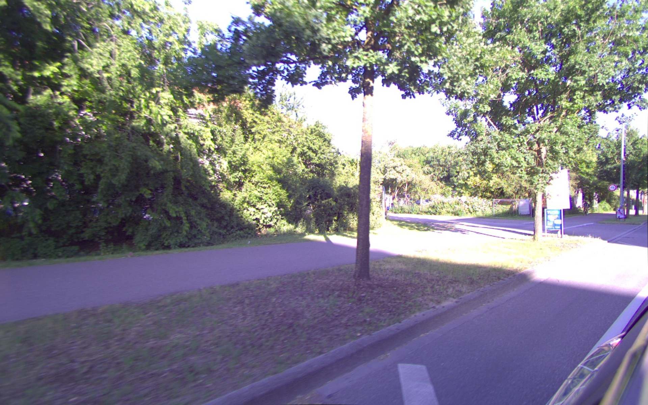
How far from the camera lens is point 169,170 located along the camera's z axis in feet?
37.1

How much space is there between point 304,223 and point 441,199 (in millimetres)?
26776

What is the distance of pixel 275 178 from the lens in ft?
44.4

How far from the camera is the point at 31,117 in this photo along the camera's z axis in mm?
7835

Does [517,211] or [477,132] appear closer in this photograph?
[477,132]

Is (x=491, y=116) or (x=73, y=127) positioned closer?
(x=73, y=127)

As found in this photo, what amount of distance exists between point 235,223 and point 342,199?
5313mm

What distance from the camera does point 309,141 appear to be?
54.3 ft

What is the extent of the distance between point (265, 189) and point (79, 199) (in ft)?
19.8

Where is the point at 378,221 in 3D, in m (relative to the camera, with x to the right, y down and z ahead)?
(3.10, 1.17, 17.56)

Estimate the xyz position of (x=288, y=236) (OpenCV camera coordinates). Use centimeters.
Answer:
(-110, 127, 1176)

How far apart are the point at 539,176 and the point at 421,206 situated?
28.2m

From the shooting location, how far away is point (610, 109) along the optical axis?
11.6 meters

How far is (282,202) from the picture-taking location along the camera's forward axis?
1360 cm

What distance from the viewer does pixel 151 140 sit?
11246 millimetres

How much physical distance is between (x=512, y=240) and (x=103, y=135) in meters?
13.1

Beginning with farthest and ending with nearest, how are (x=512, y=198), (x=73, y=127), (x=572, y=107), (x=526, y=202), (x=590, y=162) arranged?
(x=590, y=162)
(x=512, y=198)
(x=526, y=202)
(x=572, y=107)
(x=73, y=127)

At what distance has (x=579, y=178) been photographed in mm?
43906

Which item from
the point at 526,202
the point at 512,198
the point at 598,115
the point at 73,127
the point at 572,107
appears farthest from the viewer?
the point at 512,198

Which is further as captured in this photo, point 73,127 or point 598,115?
point 598,115

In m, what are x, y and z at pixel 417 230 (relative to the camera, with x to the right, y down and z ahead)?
(4.53, 1.43, 15.51)

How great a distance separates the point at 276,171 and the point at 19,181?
8.06m

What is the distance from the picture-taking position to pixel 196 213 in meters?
11.7
